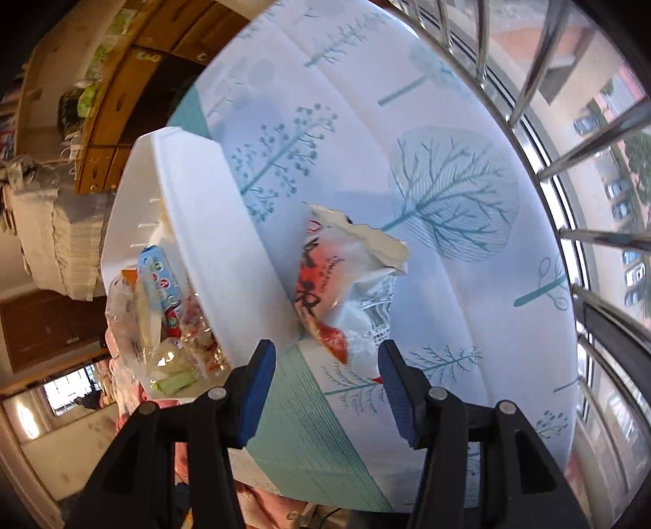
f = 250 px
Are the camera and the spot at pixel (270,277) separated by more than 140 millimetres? yes
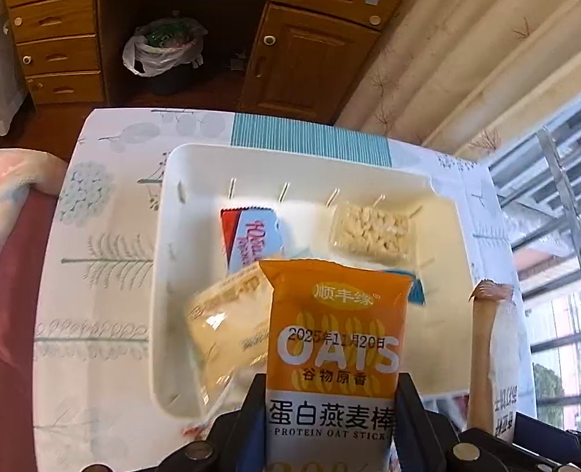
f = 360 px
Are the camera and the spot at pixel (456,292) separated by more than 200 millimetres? yes
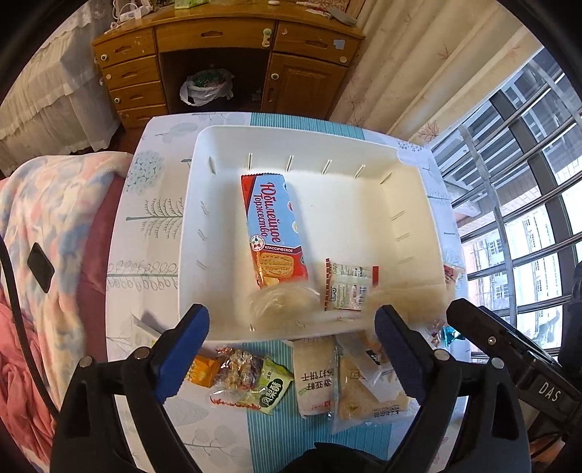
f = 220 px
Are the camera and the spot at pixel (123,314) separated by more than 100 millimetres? yes
